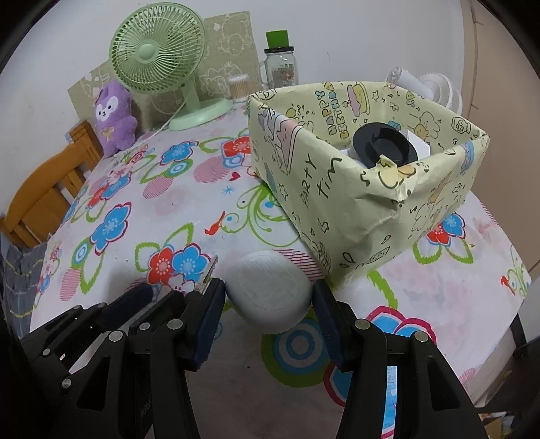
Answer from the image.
Measured against the black round lid, does the white rounded case at pixel x=268, y=295 sit left or right in the frame?
1) left 2) right
-> 1) left
I'm curious, is the white rounded case at pixel x=268, y=295 narrower than 9 centimeters?
1) No 2) Yes
-> 2) Yes
Would a robot that picked up the yellow paper-wrapped box at pixel x=353, y=189 and carried it to the black round lid need to move it farther from the camera or closer to the camera?
1) closer 2) farther
-> 2) farther
Moving the yellow paper-wrapped box at pixel x=353, y=189 toward the white rounded case at pixel x=268, y=295: is that a move to the left or to the right in this view?
1) left 2) right
-> 1) left
If the robot picked up the white rounded case at pixel x=268, y=295 and carried it over to the yellow paper-wrapped box at pixel x=353, y=189, would it move up or down in the image?
1) down 2) up
-> 2) up
